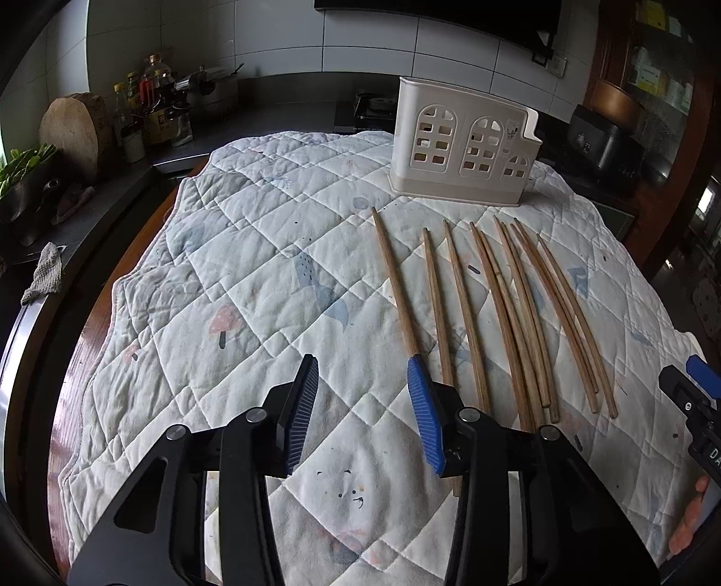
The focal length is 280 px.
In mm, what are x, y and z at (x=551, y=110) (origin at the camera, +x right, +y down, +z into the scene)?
(857, -826, 840)

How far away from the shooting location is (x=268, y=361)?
0.579 ft

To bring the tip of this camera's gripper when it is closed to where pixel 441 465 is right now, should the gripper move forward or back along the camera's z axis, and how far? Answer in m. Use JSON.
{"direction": "back", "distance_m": 0.066}

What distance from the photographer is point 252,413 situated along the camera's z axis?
0.072m

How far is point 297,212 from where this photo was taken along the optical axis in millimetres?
291

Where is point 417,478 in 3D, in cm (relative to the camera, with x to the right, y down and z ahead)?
(3.1, 10.7, 13.1)

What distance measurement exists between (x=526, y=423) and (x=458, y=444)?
0.407 feet

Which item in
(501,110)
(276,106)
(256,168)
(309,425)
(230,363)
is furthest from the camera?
(276,106)

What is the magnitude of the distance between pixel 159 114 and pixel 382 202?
27.42 inches

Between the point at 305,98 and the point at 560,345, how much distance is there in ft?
3.480

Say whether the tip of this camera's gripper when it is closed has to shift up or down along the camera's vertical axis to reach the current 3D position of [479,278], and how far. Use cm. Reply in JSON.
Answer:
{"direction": "up", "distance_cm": 4.7}

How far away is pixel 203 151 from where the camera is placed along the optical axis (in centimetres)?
50.1

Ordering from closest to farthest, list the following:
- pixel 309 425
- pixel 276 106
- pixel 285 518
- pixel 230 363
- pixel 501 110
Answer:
pixel 285 518 → pixel 309 425 → pixel 230 363 → pixel 501 110 → pixel 276 106

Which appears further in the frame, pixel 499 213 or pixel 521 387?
pixel 499 213

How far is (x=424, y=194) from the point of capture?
1.088 ft

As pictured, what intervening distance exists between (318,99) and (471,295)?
0.972 m

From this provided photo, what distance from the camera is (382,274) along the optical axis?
23.6cm

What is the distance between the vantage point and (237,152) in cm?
42.2

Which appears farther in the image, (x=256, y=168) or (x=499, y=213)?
(x=256, y=168)

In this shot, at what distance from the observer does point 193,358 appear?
17.1 centimetres

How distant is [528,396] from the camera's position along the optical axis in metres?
0.164

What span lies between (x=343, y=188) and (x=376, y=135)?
229mm

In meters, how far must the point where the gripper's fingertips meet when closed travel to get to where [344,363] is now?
0.052

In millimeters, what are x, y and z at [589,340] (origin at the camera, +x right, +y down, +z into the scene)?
(218, 46, 199)

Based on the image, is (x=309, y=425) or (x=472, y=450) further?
(x=309, y=425)

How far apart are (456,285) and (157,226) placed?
0.364 m

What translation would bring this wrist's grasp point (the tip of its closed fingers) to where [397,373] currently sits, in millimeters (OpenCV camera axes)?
(23, 19, 46)
